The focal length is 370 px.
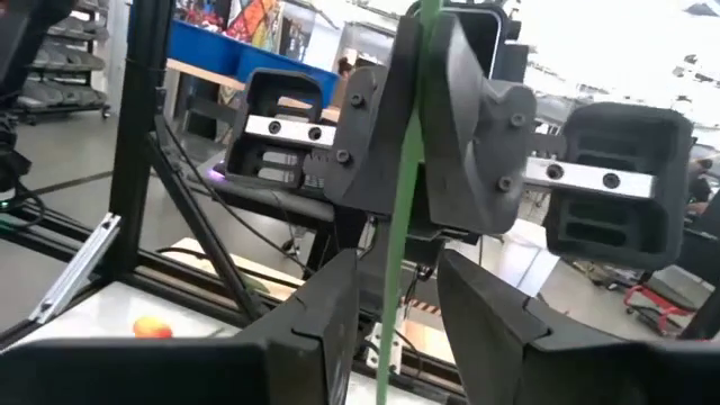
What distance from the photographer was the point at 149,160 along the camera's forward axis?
18.67 inches

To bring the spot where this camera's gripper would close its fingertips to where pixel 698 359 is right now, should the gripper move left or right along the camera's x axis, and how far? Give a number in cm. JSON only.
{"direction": "right", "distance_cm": 2.1}

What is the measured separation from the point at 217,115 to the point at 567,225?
2.74 metres

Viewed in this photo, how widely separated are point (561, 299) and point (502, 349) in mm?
3210

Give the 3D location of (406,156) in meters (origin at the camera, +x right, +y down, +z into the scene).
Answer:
(0.013, -0.014, 0.108)

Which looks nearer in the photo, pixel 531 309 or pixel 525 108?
pixel 531 309

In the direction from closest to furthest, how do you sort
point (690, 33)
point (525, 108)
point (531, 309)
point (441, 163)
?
point (531, 309) < point (441, 163) < point (525, 108) < point (690, 33)

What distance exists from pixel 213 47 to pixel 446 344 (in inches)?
71.57

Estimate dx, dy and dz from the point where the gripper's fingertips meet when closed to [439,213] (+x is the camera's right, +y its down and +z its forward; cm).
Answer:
(1.5, -1.5, 1.5)

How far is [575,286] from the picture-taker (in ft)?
10.38

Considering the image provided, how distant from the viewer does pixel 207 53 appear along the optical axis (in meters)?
1.83

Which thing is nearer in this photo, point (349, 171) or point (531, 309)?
point (531, 309)

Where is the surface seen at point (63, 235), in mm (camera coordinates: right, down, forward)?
(-481, 50, 573)

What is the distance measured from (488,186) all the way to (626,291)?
3946mm

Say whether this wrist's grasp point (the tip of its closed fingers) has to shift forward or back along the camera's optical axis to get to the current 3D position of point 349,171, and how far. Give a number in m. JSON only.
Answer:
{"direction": "forward", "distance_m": 0.029}

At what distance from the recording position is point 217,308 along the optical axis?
0.52 meters

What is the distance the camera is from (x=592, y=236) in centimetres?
14.6

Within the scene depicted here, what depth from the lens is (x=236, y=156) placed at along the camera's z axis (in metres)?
0.17

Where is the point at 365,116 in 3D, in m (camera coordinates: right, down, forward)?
(0.000, -0.034, 0.141)

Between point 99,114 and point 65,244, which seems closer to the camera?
point 65,244

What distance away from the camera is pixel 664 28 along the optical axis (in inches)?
133.36

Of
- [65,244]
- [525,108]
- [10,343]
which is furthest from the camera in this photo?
[65,244]

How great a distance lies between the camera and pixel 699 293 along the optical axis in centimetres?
301.8

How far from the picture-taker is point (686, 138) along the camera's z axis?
0.451ft

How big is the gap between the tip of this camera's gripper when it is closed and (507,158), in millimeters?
56

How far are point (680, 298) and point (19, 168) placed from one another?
12.847ft

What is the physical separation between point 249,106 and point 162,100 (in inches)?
14.29
